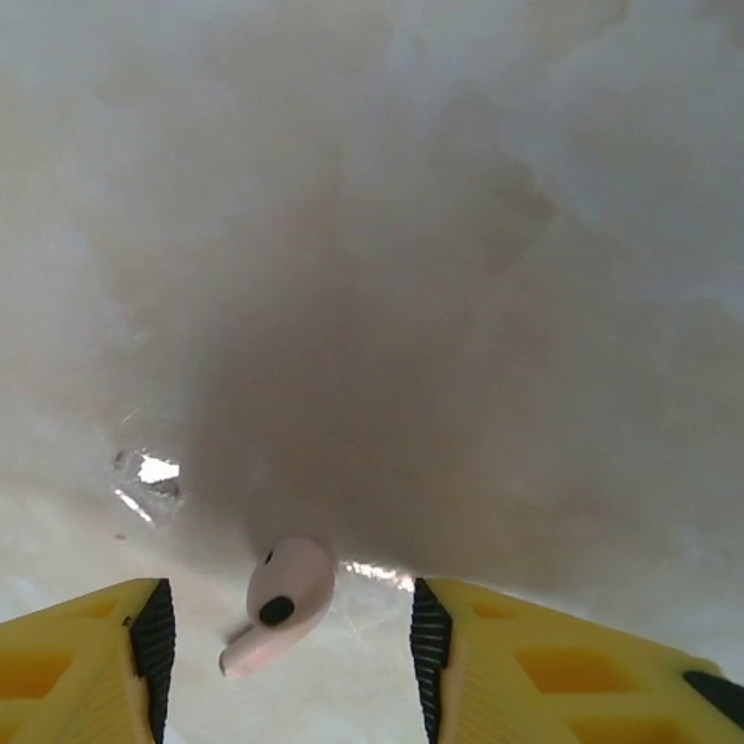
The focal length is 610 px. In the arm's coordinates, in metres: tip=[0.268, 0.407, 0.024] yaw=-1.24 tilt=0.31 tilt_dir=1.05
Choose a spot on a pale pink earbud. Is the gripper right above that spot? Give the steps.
Pale pink earbud: at (293, 582)
Spot straight below the gripper: (294, 608)
Error right in the image ≈ -0.001 m
Error up in the image ≈ 0.003 m
Image right, in the arm's axes = (cos(yaw), sin(yaw)) = (cos(-1.24), sin(-1.24)) = (0.325, -0.946)
Image up, in the arm's axes = (-sin(yaw), cos(yaw)) = (0.946, 0.325)
Move = error right × image right + error up × image up = -0.001 × (0.325, -0.946) + 0.003 × (0.946, 0.325) = (0.003, 0.002) m
New position = tip + move = (0.268, 0.407) + (0.003, 0.002) = (0.271, 0.409) m
Distance to move = √(0.003² + 0.002²) = 0.004 m
Lined up (within 0.02 m)? 0.004 < 0.02, so yes
